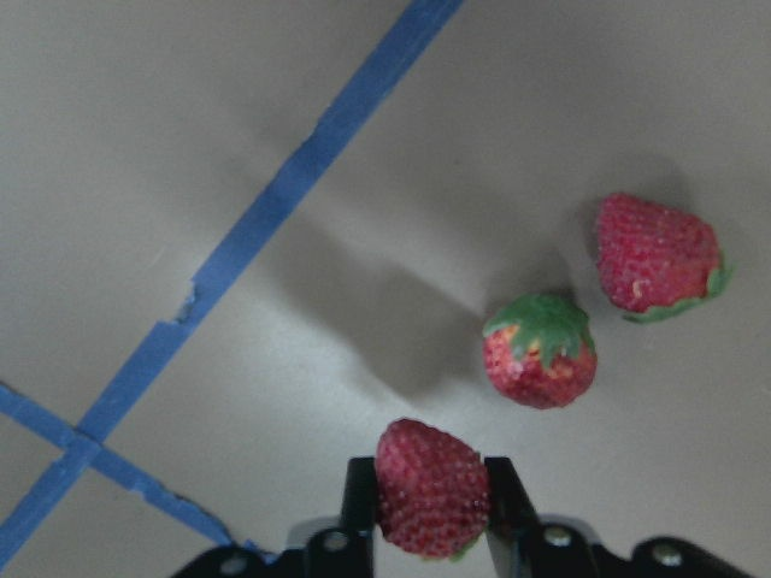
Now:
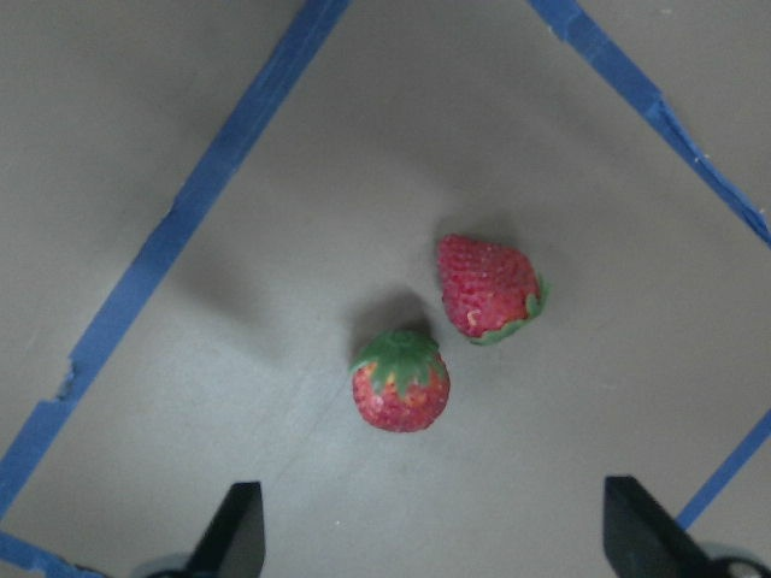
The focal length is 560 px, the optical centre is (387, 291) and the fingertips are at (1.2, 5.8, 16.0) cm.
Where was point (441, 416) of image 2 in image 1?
[583, 396]
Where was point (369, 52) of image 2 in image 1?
out of view
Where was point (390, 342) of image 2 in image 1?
[536, 305]
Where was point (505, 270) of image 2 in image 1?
[686, 237]
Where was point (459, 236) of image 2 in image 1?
[629, 195]
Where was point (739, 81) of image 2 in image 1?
out of view
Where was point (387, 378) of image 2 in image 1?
[530, 344]
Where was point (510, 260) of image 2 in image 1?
[692, 227]
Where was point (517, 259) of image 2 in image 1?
[700, 227]
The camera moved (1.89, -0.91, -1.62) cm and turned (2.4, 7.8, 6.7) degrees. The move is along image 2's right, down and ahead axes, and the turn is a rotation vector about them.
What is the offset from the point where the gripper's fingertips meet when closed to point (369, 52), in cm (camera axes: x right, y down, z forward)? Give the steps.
Same point in image 1: out of view, so can't triangulate
Estimated depth ≈ 16.4 cm
Right of the camera = (x - centre x) · depth / focal length = (369 - 387) · 16.4 / 560 = -0.5 cm
Down from the camera = (y - centre y) · depth / focal length = (52 - 291) · 16.4 / 560 = -7.0 cm
Offset = (right, down, depth) - fingertips = (-0.5, -7.0, 16.4) - (1.2, 5.8, 16.0) = (-1.7, -12.8, 0.4) cm
If I closed now, would that point be between the fingertips? no
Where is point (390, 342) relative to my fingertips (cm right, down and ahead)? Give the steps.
Same point in image 1: (536, 305)
Lens distortion: small
With the camera's turn undone = (536, 305) rotated by (-2.4, -7.8, -6.7) degrees = (459, 315)
Parallax in x = 459 - 390 = 69 px
Pixels from centre = 459 - 387 = 72 px
Depth = (focal length · move right - pixels from centre · move ahead) / parallax = (560 · 1.89 - 72 · (-1.62)) / 69 = (1058.4 - (-116.64)) / 69 = 1175.04 / 69 = 17.0 cm
Right of the camera = (x - centre x) · depth / focal length = (390 - 387) · 17.0 / 560 = 0.1 cm
Down from the camera = (y - centre y) · depth / focal length = (342 - 291) · 17.0 / 560 = 1.5 cm
Offset = (right, down, depth) - fingertips = (0.1, 1.5, 17.0) - (1.2, 5.8, 16.0) = (-1.1, -4.3, 1.0) cm
If I closed now, would that point be between the fingertips? no
